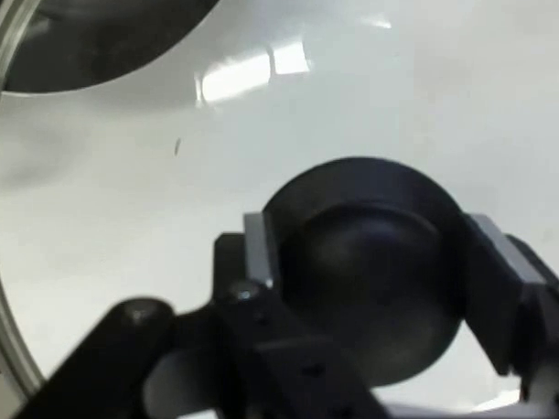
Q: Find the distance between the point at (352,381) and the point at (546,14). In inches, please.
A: 13.7 inches
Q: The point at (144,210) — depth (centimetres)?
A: 46.2 centimetres
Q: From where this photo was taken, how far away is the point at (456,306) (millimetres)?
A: 161 millimetres
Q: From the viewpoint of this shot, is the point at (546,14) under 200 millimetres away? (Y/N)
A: N
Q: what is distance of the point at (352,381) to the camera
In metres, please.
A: 0.096 metres
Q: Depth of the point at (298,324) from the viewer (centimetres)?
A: 11.8 centimetres
